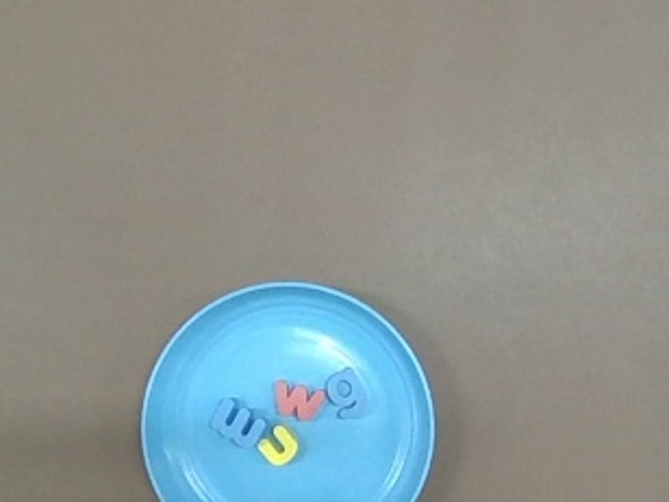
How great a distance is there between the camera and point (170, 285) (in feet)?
1.971

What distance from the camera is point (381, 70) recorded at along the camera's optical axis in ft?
1.955

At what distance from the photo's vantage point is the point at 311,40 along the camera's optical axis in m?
0.602

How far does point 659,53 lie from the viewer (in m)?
0.577

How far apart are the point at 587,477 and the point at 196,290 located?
0.991 ft

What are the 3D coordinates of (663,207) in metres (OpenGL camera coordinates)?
(0.230, 0.030, -0.570)

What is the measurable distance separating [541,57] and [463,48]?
0.180 ft

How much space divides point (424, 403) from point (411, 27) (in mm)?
261

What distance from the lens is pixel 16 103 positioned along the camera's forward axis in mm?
620

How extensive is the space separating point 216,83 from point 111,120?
7.8cm

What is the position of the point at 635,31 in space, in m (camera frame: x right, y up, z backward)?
(0.211, 0.154, -0.580)

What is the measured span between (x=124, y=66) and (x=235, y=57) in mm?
79

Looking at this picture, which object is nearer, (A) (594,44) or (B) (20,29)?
(A) (594,44)

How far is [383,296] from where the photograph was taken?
585 millimetres

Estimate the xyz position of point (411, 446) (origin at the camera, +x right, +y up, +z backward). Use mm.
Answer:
(53, -133, -565)

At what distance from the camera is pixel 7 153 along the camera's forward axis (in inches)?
24.33

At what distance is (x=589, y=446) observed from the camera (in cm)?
56.4

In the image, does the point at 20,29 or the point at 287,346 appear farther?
the point at 20,29

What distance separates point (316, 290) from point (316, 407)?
8.2 centimetres

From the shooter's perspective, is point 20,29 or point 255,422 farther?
point 20,29

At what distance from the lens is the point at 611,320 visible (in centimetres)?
56.9
